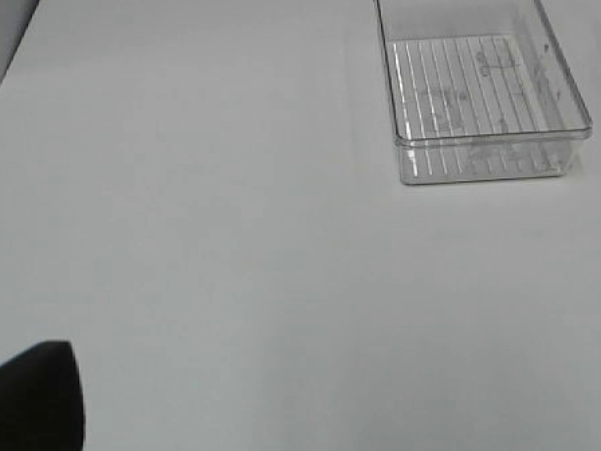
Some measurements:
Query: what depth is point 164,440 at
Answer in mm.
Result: Approx. 368 mm.
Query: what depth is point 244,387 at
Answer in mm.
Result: Approx. 384 mm.
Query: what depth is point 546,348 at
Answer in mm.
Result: Approx. 384 mm.
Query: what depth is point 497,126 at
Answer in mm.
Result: Approx. 503 mm.
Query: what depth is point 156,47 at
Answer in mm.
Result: Approx. 591 mm.
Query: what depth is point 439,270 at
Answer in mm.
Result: Approx. 423 mm.
